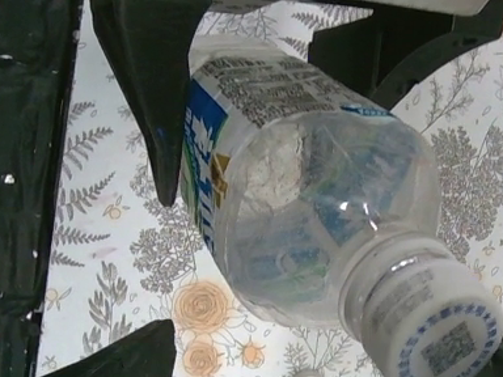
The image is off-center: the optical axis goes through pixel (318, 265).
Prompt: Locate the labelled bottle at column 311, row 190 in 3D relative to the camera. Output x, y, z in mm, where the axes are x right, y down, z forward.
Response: (-2, -19, 133)

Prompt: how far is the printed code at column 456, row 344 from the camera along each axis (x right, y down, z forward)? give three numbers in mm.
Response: (29, 17, 109)

